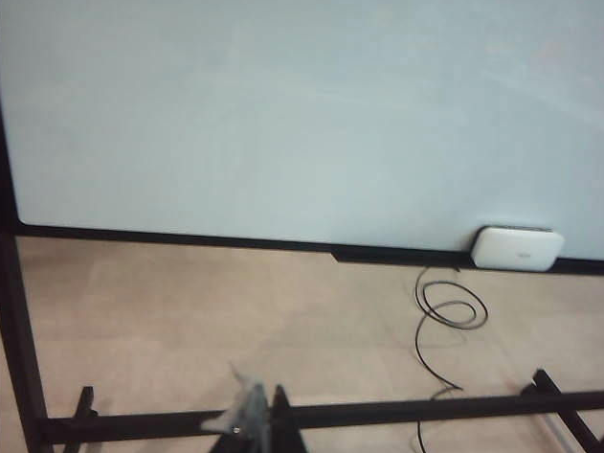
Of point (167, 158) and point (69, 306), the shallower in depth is point (167, 158).
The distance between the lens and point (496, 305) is 1.69 metres.
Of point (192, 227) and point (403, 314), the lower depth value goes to point (192, 227).
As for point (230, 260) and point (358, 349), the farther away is point (230, 260).
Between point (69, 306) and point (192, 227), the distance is 0.99 metres.
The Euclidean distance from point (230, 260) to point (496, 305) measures 1.05 metres.
